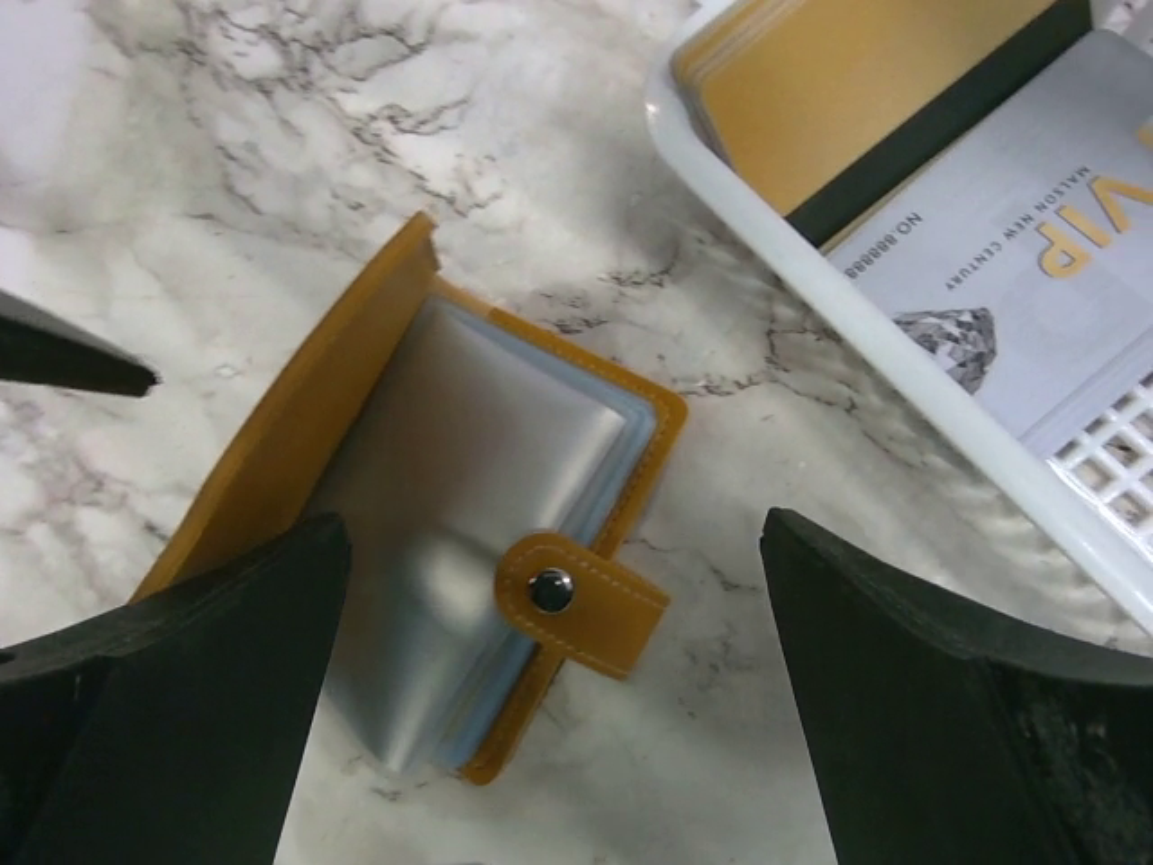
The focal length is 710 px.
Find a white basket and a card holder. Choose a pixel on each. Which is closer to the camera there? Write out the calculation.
White basket: at (1058, 503), depth ≈ 11.4 cm
Card holder: at (487, 458), depth ≈ 15.9 cm
Depths: 11.4 < 15.9
Answer: white basket
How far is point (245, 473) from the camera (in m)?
0.111
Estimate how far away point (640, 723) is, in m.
0.163
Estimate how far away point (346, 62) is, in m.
0.210
